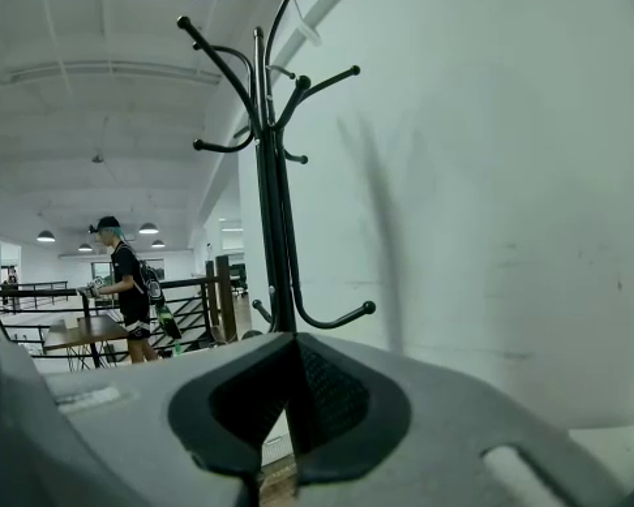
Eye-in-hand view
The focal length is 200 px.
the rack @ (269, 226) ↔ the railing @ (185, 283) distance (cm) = 238.6
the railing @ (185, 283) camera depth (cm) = 210.2
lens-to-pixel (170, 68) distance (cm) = 132.7
